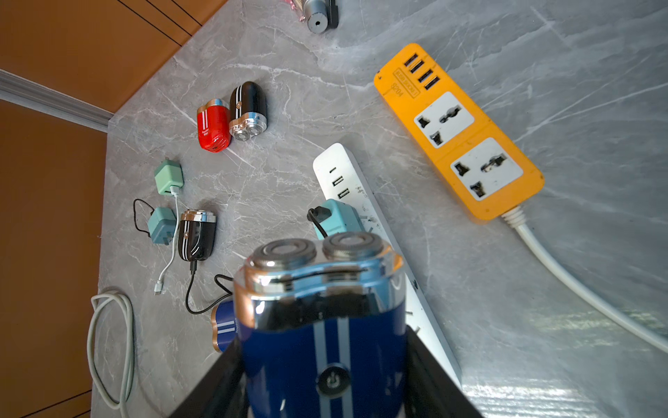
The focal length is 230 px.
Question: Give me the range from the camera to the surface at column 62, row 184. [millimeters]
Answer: about 538 mm

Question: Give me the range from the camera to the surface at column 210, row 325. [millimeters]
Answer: about 334 mm

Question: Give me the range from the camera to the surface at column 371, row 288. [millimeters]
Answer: about 68 mm

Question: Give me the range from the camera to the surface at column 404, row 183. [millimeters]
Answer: about 230 mm

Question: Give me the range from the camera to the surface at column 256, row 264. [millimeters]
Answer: about 71 mm

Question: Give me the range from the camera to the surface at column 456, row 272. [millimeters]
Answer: about 199 mm

